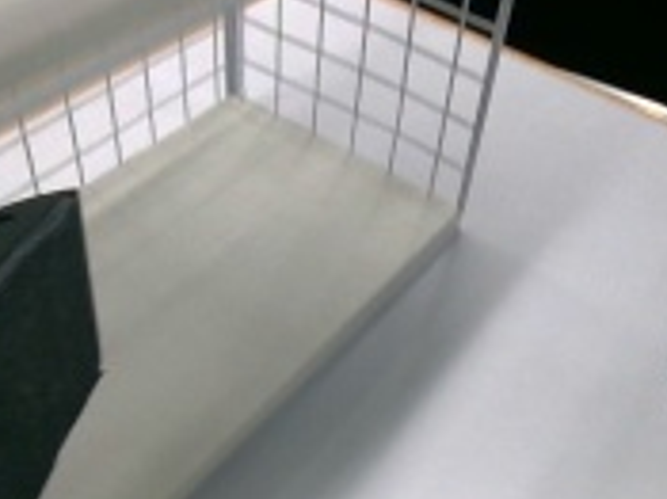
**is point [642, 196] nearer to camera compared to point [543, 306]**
No.

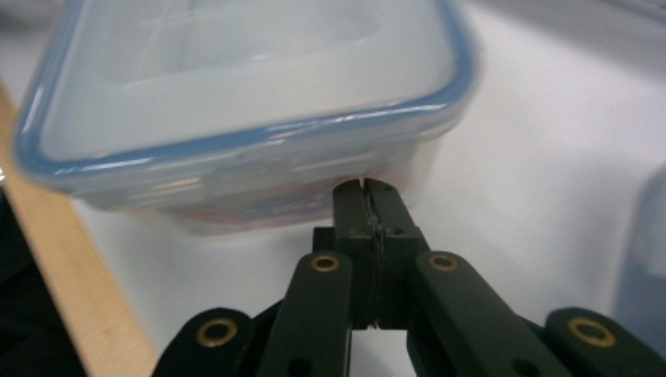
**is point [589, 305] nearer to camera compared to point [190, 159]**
No.

